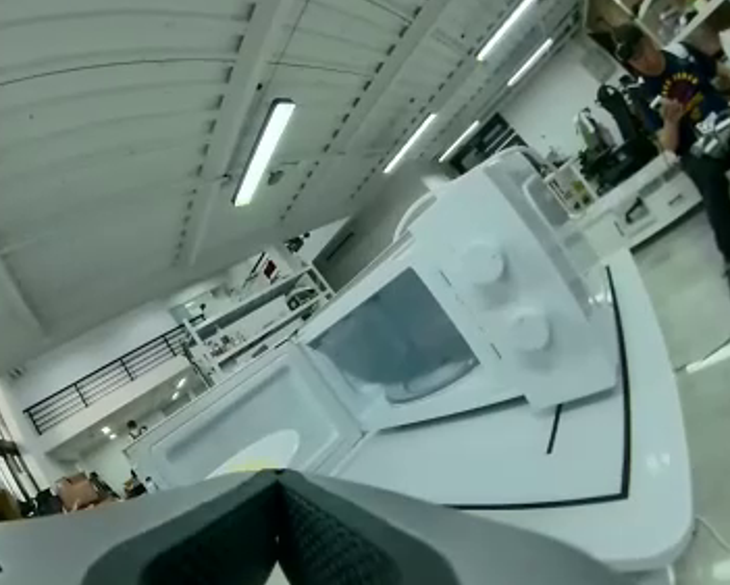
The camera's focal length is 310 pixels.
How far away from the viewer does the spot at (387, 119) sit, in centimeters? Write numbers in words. Four hundred four centimetres
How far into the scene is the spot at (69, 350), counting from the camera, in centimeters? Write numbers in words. Two hundred eighty-six centimetres
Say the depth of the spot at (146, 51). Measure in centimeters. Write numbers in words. One hundred twenty-eight centimetres
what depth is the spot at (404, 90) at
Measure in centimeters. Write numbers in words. Three hundred sixty-eight centimetres
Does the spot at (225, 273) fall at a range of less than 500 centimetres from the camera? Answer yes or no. Yes
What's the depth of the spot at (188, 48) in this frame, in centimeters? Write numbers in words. One hundred forty-nine centimetres
